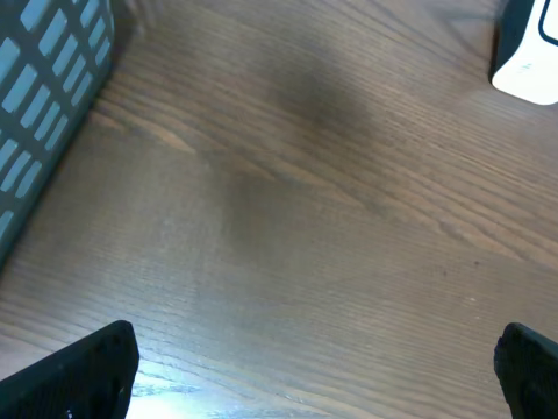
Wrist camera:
Prompt: Give the depth of pixel x=201, y=120 relative to the camera. Measure in millimeters.
Response: approx. 350 mm

Prompt: Hey, which is nearer the camera, pixel x=120, y=219 or pixel x=556, y=369?
Response: pixel x=556, y=369

Prompt: Tell me the distance from the viewpoint to pixel x=446, y=228. Measure in millimeters.
Response: approx. 365 mm

Prompt: Guess how far pixel x=191, y=221 is from the lens. Measure in millimeters.
Response: approx. 332 mm

Prompt: How much is the distance from pixel x=191, y=221 to pixel x=238, y=250? Measure in millimeters.
Response: approx. 48 mm

Prompt: camera to pixel x=238, y=250 distance pls
Measure in millimeters.
Response: approx. 332 mm

